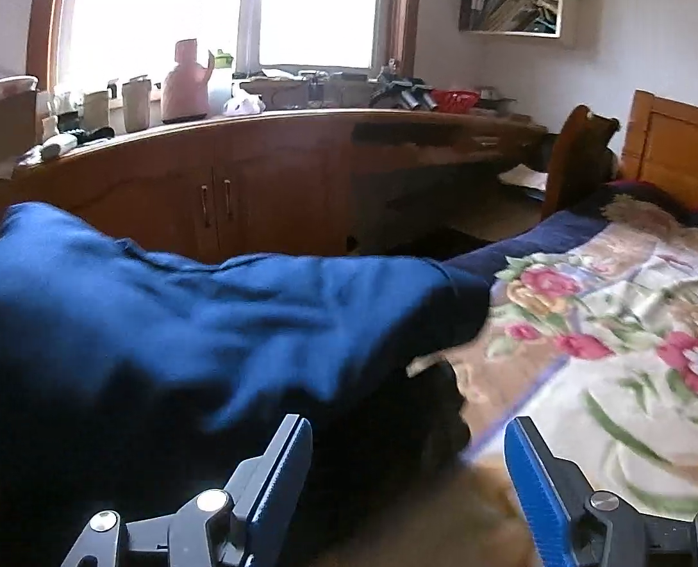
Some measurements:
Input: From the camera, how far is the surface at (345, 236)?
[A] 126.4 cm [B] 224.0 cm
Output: [A] 126.4 cm
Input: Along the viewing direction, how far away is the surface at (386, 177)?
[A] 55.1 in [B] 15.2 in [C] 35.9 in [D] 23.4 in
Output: [A] 55.1 in
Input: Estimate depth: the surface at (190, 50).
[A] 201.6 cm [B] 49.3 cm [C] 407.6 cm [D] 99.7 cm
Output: [D] 99.7 cm
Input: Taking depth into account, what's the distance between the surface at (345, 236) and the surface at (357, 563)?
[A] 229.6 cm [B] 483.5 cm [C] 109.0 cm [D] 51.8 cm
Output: [C] 109.0 cm
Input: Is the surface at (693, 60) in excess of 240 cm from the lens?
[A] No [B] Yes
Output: [A] No
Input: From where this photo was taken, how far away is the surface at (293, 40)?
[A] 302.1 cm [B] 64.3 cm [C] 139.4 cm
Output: [C] 139.4 cm
